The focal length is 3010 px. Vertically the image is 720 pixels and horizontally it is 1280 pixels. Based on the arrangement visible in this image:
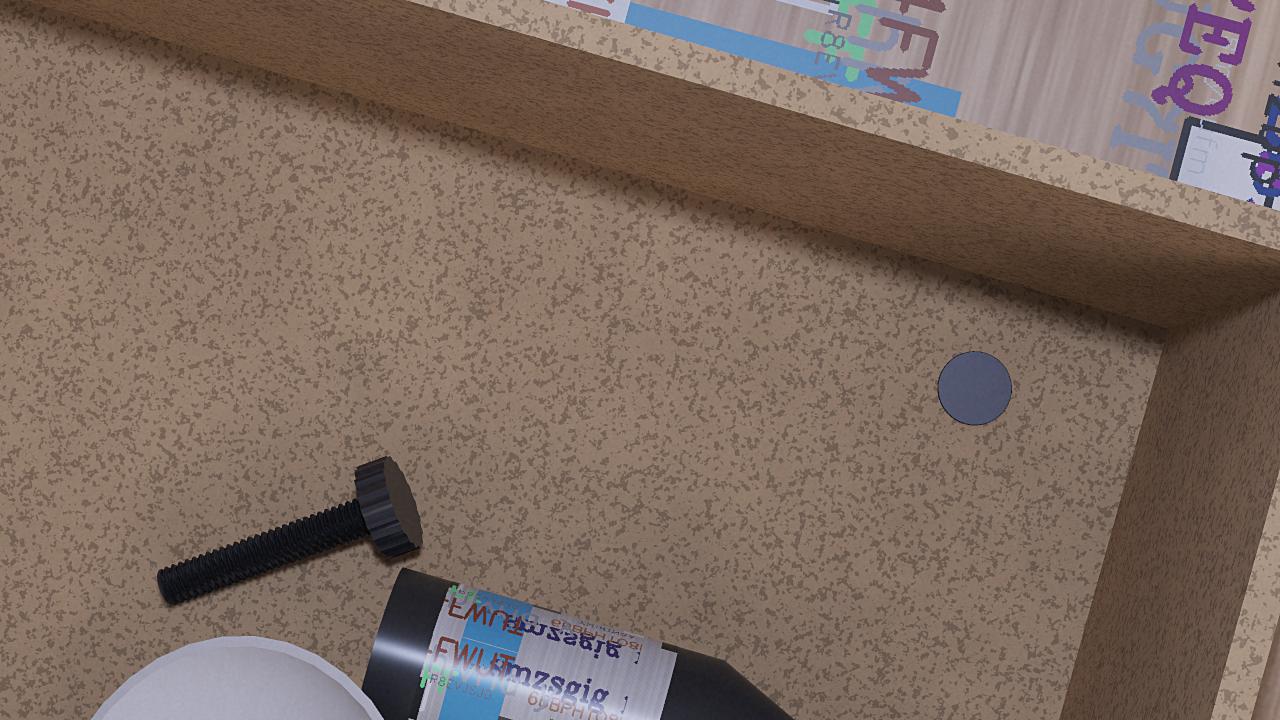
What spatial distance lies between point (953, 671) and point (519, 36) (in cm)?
28.9

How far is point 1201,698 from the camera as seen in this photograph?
2.289 ft

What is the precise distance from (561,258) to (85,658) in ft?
0.608

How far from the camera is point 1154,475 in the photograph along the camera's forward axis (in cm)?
85.2

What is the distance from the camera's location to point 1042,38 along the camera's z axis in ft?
2.988

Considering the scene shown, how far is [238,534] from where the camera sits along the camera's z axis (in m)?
0.899

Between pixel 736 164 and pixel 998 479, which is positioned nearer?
pixel 736 164

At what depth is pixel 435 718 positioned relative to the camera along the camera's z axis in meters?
0.849

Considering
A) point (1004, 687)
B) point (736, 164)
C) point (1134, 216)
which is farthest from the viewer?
point (1004, 687)

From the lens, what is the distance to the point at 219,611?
898 millimetres

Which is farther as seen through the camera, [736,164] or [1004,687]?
[1004,687]

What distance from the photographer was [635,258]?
90.4 centimetres

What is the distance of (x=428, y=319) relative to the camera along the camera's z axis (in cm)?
90.3

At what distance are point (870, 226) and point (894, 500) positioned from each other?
89mm

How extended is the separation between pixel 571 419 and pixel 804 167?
154 millimetres

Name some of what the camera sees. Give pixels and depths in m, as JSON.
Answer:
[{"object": "bolt", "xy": [307, 536], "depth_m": 0.882}]

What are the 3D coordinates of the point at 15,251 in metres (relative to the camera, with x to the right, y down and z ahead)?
(-0.187, -0.033, 0.904)

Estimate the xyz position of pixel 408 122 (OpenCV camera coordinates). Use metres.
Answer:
(-0.070, -0.071, 0.906)
